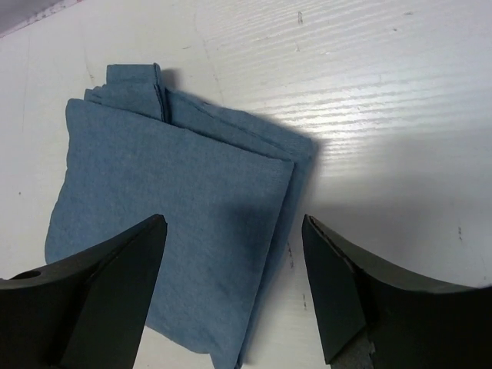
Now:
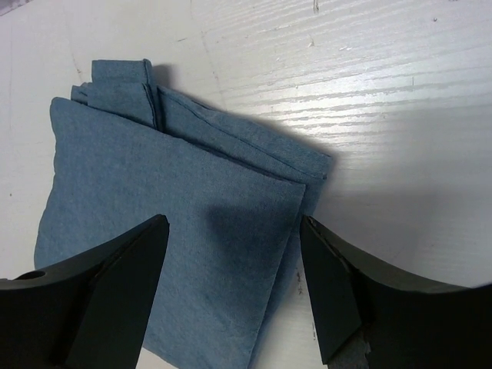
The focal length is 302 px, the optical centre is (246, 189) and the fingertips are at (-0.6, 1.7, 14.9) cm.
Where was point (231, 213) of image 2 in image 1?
[231, 190]
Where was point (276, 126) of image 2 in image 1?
[268, 118]
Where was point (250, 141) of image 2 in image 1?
[246, 128]
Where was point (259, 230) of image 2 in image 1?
[255, 203]
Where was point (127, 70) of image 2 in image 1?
[139, 72]
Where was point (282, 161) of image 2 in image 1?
[274, 145]
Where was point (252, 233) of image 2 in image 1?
[249, 206]
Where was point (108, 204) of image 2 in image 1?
[119, 191]
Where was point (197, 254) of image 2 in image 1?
[201, 231]
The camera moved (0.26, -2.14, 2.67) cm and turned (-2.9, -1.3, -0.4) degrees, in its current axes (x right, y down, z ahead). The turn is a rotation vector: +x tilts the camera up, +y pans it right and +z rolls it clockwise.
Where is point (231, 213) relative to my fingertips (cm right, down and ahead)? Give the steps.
In image 1: (231, 190)
Lens distortion: small
With the camera's turn undone = (231, 190) rotated by (2.9, 1.3, 0.4) degrees = (238, 175)
Disparity in y = 175 - 213 = -38 px
Pixels from centre = 175 - 189 = -14 px
Depth = (focal length * move down - pixels from centre * move ahead) / disparity = (302 * (-2.14) - (-14) * 2.67) / (-38) = (-646.28 - (-37.38)) / (-38) = -608.9 / (-38) = 16.0 cm
Right of the camera = (x - centre x) * depth / focal length = (231 - 246) * 16.0 / 302 = -0.8 cm
Down from the camera = (y - centre y) * depth / focal length = (213 - 189) * 16.0 / 302 = 1.3 cm
Offset = (right, down, depth) - fingertips = (-0.8, 1.3, 16.0) - (-0.6, 1.7, 14.9) = (-0.2, -0.4, 1.1) cm
Between the fingers? maybe
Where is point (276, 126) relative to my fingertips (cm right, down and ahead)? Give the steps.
In image 1: (268, 118)
Lens distortion: small
With the camera's turn undone = (268, 118) rotated by (2.9, 1.3, 0.4) degrees = (276, 102)
Disparity in y = 102 - 126 = -24 px
Pixels from centre = 102 - 189 = -87 px
Depth = (focal length * move down - pixels from centre * move ahead) / disparity = (302 * (-2.14) - (-87) * 2.67) / (-24) = (-646.28 - (-232.29)) / (-24) = -413.99 / (-24) = 17.2 cm
Right of the camera = (x - centre x) * depth / focal length = (276 - 246) * 17.2 / 302 = 1.7 cm
Down from the camera = (y - centre y) * depth / focal length = (126 - 189) * 17.2 / 302 = -3.6 cm
Offset = (right, down, depth) - fingertips = (1.7, -3.6, 17.2) - (-0.6, 1.7, 14.9) = (2.3, -5.3, 2.3) cm
Between the fingers? no
